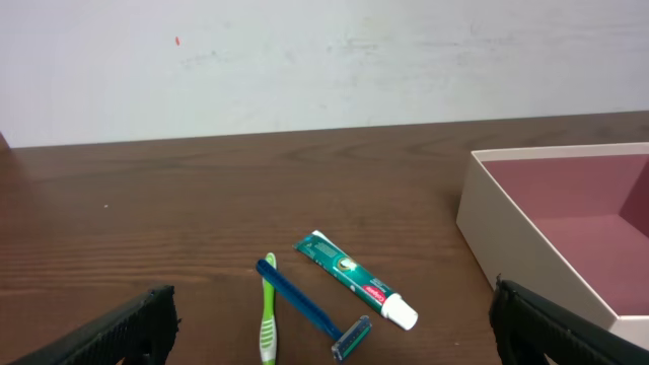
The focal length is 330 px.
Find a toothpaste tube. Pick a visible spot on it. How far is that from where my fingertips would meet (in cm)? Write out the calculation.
Where the fingertips would meet: pixel (323, 299), depth ≈ 9.5 cm
Toothpaste tube: pixel (314, 246), depth ≈ 33.2 cm
Ahead = object depth - fingertip depth = 33.2 - 9.5 = 23.7 cm
Right of the fingertips ≈ -1.1 cm
Down from the fingertips ≈ 3.0 cm
Total distance = sqrt(ahead^2 + right^2 + down^2) = sqrt(23.7^2 + (-1.1)^2 + 3.0^2) = 23.9 cm
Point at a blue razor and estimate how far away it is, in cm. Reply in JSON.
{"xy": [348, 340], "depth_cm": 24.7}
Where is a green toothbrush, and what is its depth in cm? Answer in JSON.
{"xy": [269, 330], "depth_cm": 25.1}
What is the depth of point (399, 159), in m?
0.51
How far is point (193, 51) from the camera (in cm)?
53.0
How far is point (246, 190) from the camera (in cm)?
45.3
